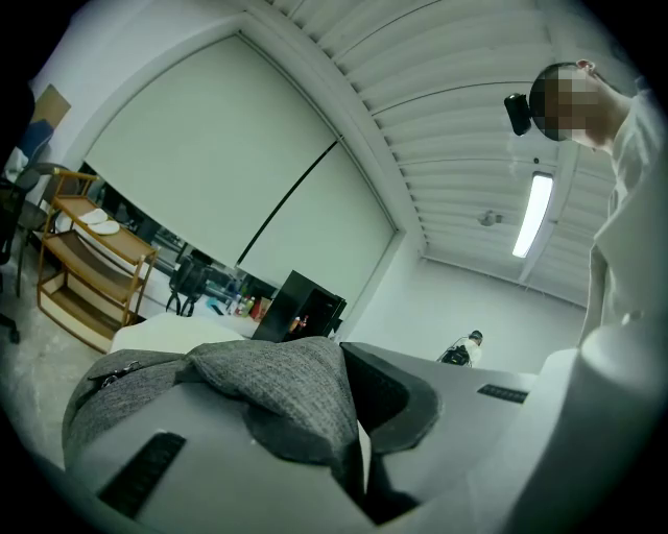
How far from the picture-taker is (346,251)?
6.642 ft

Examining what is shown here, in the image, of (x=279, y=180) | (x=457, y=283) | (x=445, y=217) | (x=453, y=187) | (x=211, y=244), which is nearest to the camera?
(x=211, y=244)

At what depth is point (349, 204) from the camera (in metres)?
1.872

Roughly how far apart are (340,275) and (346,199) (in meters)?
0.971

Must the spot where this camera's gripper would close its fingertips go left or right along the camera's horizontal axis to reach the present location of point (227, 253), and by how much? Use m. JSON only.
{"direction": "left", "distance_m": 0.929}

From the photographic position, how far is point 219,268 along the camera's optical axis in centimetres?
158.2

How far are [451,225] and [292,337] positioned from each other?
275.7 centimetres

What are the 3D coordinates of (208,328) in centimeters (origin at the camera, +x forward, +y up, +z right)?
(77.2, -37.8, -77.9)

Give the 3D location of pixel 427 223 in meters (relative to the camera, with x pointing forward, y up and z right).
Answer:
(2.513, 0.755, 1.614)

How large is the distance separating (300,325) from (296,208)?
1107mm

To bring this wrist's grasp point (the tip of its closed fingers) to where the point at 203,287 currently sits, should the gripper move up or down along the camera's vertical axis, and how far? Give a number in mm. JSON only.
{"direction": "down", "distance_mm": 115}

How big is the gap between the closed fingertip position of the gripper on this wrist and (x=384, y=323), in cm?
301.6

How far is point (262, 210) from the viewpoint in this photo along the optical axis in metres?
1.276

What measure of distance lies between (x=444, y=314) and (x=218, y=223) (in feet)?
11.238

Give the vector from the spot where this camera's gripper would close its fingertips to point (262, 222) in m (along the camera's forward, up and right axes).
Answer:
(1.197, 0.444, -0.664)

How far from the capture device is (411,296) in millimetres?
2900

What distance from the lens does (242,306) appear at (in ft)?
4.203

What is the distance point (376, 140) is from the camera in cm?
153.4

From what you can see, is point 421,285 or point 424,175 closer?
point 424,175

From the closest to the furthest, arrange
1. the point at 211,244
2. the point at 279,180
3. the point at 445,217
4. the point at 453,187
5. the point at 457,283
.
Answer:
the point at 211,244
the point at 279,180
the point at 453,187
the point at 445,217
the point at 457,283

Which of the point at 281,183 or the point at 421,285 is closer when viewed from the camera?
the point at 281,183

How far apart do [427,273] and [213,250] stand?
3.406 metres

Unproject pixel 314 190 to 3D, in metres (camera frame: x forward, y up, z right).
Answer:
(1.542, 0.794, -0.222)

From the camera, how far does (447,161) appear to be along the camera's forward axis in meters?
1.370

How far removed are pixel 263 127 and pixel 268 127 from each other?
1.89 inches

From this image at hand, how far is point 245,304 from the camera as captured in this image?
130.8cm
